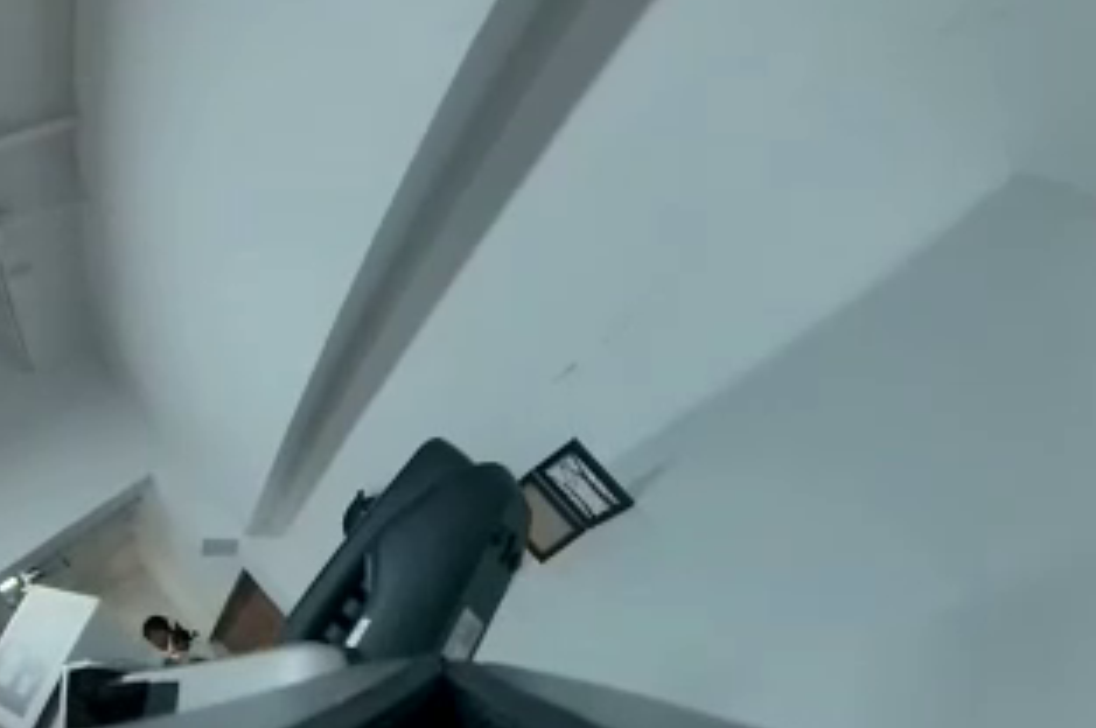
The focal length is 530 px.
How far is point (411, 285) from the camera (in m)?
1.216
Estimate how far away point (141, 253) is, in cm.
168.0
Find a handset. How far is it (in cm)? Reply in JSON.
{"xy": [414, 544], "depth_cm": 19.4}
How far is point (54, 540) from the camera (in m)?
2.209
